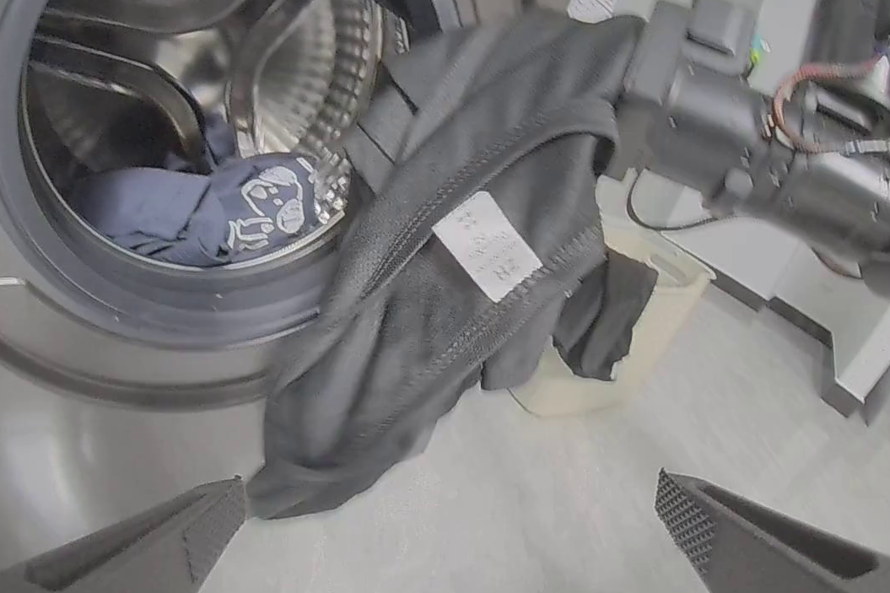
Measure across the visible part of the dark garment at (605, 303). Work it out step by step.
Physical size ≈ 21.0 cm
Opposite edges: (577, 374), (625, 254)
Apparent size = √((625 - 577)² + (374 - 254)²) = 129 px
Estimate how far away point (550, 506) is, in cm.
64.0
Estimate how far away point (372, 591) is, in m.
0.441
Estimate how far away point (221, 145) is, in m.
0.507
